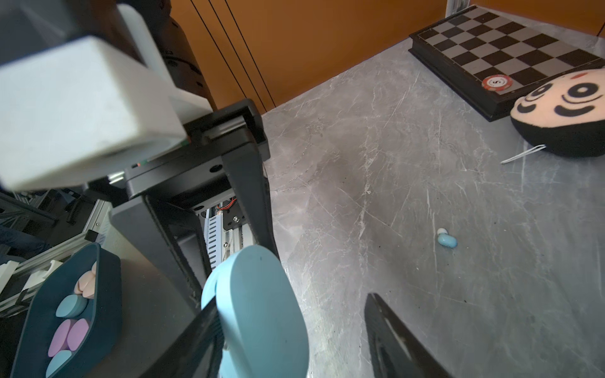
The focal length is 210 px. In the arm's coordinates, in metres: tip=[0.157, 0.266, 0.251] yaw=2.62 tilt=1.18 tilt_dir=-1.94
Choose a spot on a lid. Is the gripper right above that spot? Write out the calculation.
Lid: pixel (262, 311)
Where the gripper would land: (307, 312)
Error right in the picture ≈ -0.011 m
Error up in the picture ≈ -0.003 m
Picture right, in the arm's axes = (cos(yaw), sin(yaw)) = (cos(2.62), sin(2.62)) = (-0.867, 0.498)
Picture up, in the arm's axes = (-sin(yaw), cos(yaw)) = (-0.498, -0.867)
Move = error right × picture right + error up × picture up = -0.011 × (-0.867, 0.498) + (-0.003) × (-0.498, -0.867) = (0.011, -0.003) m
Goal = tip + move = (0.157, 0.266) + (0.011, -0.003) = (0.168, 0.263) m
Length of the move = √(0.011² + (-0.003)²) = 0.011 m
Lined up (within 0.02 m)? 0.011 < 0.02, so yes
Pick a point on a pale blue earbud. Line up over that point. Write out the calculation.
Pale blue earbud: pixel (446, 240)
Where the gripper would land: (307, 312)
Error right in the picture ≈ 0.141 m
Error up in the picture ≈ 0.104 m
Picture right, in the arm's axes = (cos(yaw), sin(yaw)) = (cos(2.62), sin(2.62)) = (-0.867, 0.498)
Picture up, in the arm's axes = (-sin(yaw), cos(yaw)) = (-0.498, -0.867)
Move = error right × picture right + error up × picture up = 0.141 × (-0.867, 0.498) + 0.104 × (-0.498, -0.867) = (-0.174, -0.020) m
Goal = tip + move = (0.157, 0.266) + (-0.174, -0.020) = (-0.017, 0.246) m
Length of the move = √((-0.174)² + (-0.020)²) = 0.175 m
Lined up before moving (within 0.02 m)? 0.175 ≥ 0.02, so no
